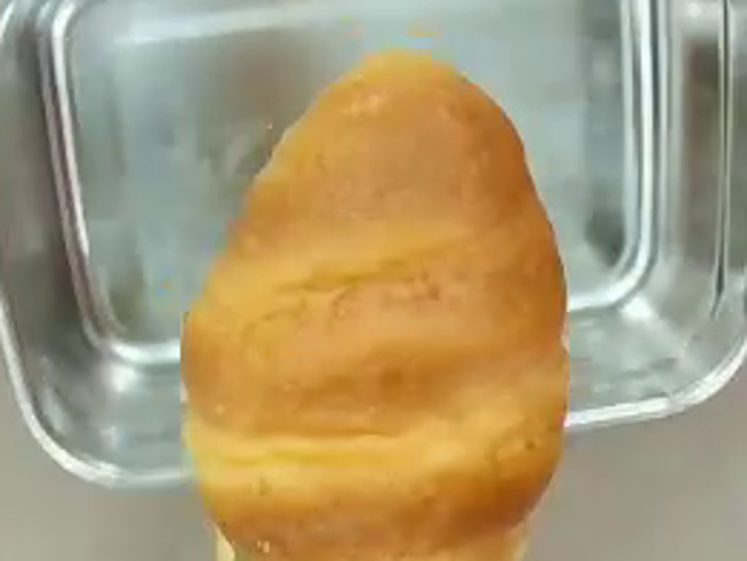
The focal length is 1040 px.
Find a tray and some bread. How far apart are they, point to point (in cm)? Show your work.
Tray: at (138, 67), depth ≈ 26.5 cm
Bread: at (379, 316), depth ≈ 10.8 cm
Offset across the image ≈ 8.6 cm
Depth offset = 26.5 − 10.8 = 15.7 cm
Straight-line distance = √(offset across the image² + depth offset²) = √(8.6² + 15.7²) = 17.9 cm
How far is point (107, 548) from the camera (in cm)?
31.2
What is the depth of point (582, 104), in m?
0.282
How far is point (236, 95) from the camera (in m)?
0.271
